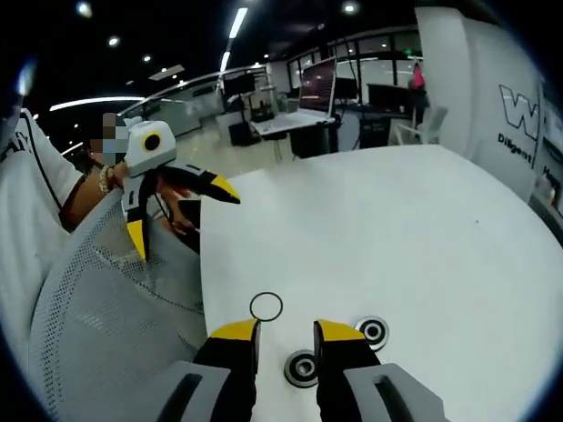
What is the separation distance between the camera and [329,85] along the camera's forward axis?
1.799 feet

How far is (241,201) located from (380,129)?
207.3 centimetres

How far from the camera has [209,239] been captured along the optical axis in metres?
0.349

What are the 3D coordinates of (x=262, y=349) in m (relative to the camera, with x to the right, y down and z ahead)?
(-0.024, 0.159, 0.179)

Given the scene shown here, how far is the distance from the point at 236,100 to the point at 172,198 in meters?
3.714

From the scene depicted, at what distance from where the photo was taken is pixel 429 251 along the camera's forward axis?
25.4 cm

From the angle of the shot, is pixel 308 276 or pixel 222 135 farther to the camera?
pixel 222 135

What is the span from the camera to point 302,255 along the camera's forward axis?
0.958 feet

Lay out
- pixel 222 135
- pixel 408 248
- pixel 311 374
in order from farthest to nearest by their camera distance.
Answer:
1. pixel 222 135
2. pixel 408 248
3. pixel 311 374

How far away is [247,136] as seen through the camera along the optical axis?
3579mm

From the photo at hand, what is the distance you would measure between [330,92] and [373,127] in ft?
5.368

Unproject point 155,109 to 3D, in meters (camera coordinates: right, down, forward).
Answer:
(-3.561, -2.951, 4.051)

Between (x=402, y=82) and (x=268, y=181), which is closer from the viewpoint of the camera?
(x=268, y=181)

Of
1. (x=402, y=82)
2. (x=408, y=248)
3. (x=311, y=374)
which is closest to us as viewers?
(x=311, y=374)

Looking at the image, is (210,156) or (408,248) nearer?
(408,248)

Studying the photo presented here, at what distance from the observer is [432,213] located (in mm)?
329

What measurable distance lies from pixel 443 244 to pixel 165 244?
48.8 centimetres

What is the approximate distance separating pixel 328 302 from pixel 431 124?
6.759 feet

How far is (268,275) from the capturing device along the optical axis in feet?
0.881

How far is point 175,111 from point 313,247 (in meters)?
5.737

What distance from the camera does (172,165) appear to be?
236 millimetres

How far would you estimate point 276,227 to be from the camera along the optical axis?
353 mm

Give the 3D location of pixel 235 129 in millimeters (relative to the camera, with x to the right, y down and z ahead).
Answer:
(-910, -1604, 3463)
